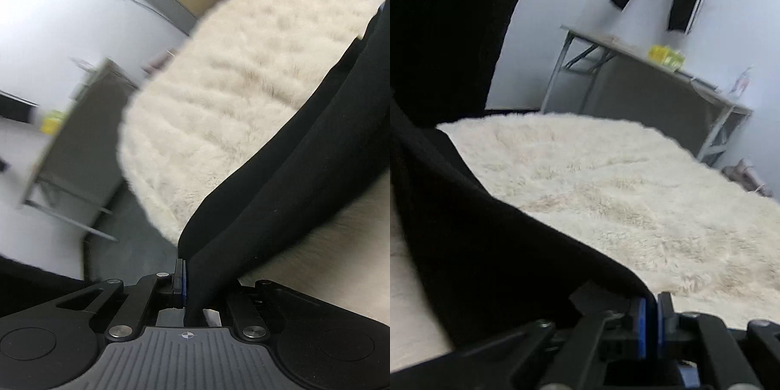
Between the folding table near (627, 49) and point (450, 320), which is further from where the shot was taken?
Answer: The folding table near (627, 49)
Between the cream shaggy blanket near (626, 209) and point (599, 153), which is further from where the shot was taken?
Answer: Point (599, 153)
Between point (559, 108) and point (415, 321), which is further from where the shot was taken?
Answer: Point (559, 108)
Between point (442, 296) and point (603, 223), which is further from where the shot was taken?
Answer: Point (603, 223)
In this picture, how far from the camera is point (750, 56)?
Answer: 53.0 inches
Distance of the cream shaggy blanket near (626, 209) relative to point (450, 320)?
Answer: 12.1 inches
